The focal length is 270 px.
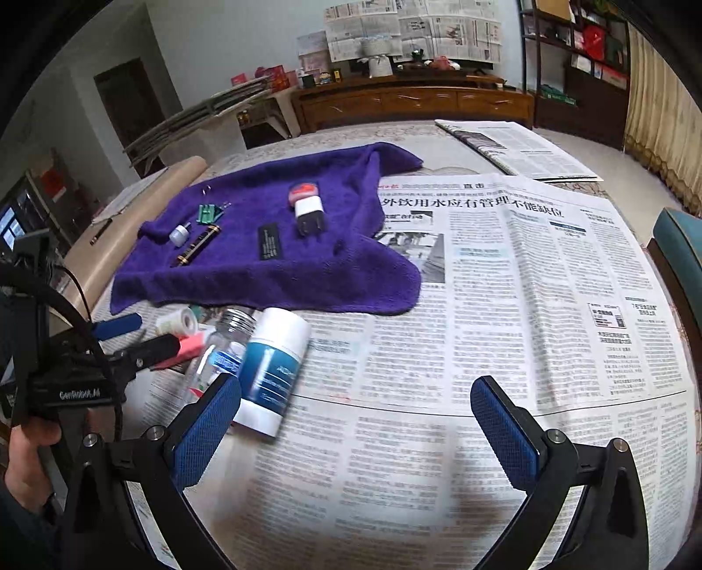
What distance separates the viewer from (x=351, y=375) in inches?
6.52

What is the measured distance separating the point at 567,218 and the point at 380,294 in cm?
22.5

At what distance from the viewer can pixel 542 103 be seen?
124.9cm

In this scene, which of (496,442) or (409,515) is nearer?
(496,442)

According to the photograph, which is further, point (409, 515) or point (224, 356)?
point (224, 356)

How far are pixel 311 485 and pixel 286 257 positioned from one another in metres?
0.189

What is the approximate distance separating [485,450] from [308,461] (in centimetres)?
10.1

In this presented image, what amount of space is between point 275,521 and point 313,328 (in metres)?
0.135

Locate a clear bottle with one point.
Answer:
(223, 346)

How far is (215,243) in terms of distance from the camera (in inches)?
11.24

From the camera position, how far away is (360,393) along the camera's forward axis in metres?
0.157

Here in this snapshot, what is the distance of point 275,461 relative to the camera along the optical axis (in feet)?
0.450

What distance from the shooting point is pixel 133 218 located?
37.9 cm

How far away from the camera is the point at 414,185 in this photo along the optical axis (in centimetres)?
28.9

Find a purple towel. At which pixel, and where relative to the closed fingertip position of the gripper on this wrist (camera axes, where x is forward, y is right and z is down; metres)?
(281, 280), offset (0.063, -0.056, -0.050)

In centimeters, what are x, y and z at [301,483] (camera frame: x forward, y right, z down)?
(12.7, -3.1, 10.5)

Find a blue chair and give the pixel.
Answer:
(680, 245)

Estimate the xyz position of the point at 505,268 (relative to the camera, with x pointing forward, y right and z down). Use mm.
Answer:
(192, 119, -25)

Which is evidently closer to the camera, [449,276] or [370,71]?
[449,276]

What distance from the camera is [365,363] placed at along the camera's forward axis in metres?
0.169
